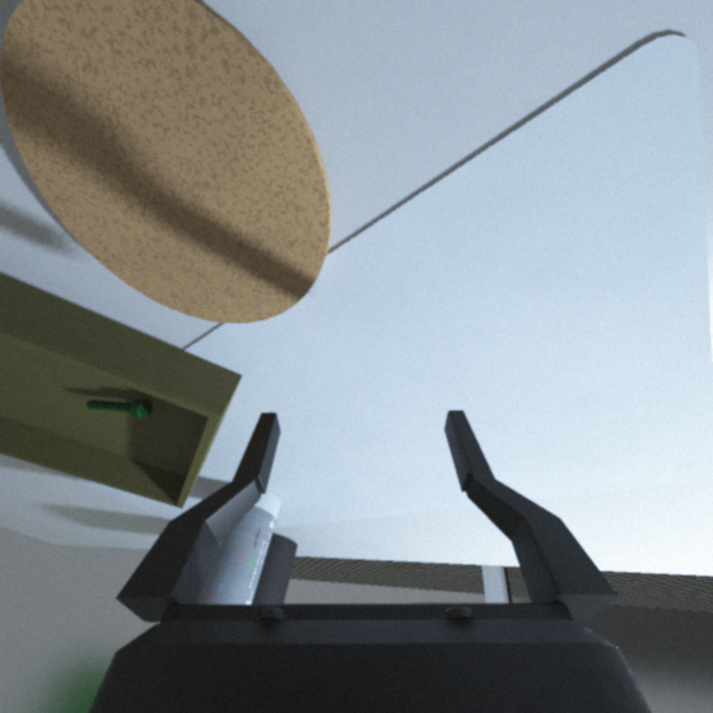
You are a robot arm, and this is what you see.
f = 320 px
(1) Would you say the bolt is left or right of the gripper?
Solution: left
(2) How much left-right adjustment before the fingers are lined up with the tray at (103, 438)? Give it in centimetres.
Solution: left: 19.7 centimetres
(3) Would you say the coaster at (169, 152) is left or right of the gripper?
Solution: left
